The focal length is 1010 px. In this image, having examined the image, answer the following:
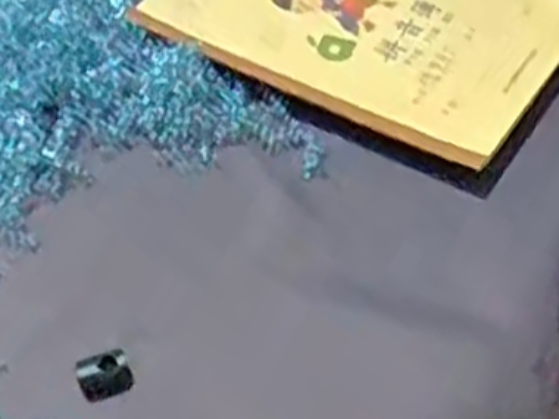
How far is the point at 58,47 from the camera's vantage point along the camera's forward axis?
521 mm

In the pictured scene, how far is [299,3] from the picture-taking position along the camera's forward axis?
54.5cm

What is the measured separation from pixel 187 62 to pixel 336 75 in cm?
7.7

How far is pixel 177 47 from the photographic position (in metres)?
0.52

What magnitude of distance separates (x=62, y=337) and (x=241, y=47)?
180 mm

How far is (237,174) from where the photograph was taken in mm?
483

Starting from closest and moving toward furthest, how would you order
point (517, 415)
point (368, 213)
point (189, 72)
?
point (517, 415) → point (368, 213) → point (189, 72)

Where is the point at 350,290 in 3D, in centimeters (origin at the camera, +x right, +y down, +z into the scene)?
(3.1, 3.5, 43.7)

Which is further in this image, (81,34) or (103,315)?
(81,34)

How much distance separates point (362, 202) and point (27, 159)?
0.16 metres

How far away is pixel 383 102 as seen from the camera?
49.1 cm

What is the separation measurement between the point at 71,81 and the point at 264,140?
0.10 metres

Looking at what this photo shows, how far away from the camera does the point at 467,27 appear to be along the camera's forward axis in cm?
52.2

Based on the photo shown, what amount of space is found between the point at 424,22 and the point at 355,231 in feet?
0.46

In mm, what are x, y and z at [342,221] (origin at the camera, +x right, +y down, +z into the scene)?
(29, 5, 461)

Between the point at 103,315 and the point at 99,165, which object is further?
the point at 99,165

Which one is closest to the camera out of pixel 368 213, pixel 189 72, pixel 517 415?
pixel 517 415

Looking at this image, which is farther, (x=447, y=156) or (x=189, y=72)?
(x=189, y=72)

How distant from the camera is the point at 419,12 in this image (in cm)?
53.4

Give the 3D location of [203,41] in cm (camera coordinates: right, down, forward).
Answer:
(-4.0, -8.8, 53.1)

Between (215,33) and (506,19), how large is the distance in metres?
0.15

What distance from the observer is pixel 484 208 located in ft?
1.52

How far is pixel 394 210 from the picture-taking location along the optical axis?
1.514 feet
